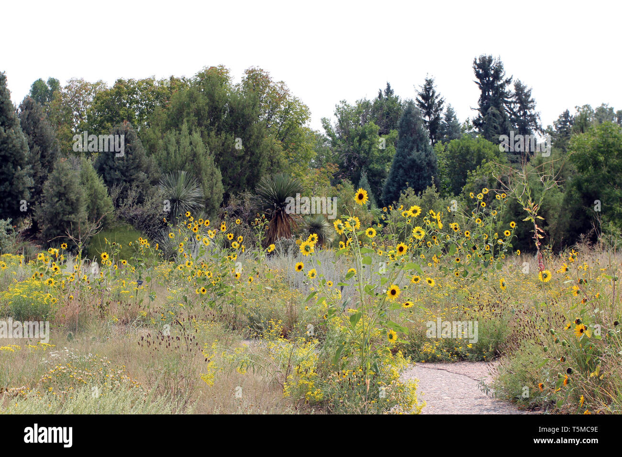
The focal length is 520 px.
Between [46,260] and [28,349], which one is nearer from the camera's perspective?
[28,349]

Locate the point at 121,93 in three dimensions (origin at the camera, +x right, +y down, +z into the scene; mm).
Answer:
(-11930, -8522, 32562)

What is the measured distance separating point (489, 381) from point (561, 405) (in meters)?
1.32

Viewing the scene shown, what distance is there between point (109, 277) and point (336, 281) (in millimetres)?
3400

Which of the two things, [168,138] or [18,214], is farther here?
[168,138]

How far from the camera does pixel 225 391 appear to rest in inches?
155

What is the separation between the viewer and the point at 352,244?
3641 mm

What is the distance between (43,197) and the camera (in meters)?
18.0

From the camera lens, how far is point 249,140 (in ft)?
78.4

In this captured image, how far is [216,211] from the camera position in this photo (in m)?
20.8

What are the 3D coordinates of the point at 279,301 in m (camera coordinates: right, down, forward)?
(-0.43, 0.98, 6.93)

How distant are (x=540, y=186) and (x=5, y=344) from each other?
16.3 meters

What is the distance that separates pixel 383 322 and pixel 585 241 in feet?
43.7

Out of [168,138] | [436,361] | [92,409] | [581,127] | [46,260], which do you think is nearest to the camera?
[92,409]

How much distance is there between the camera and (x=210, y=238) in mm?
7484

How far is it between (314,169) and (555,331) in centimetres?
3292

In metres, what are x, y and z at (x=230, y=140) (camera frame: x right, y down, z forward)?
(-3.66, -3.98, 23.42)

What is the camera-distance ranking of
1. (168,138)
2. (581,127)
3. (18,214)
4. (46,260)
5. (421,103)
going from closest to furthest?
(46,260)
(18,214)
(168,138)
(581,127)
(421,103)

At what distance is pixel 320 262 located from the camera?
9203 mm

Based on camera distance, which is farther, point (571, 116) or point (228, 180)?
point (571, 116)

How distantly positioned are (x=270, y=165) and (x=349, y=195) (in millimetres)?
4398

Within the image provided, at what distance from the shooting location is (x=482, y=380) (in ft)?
14.1

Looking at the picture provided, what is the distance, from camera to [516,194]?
498 centimetres
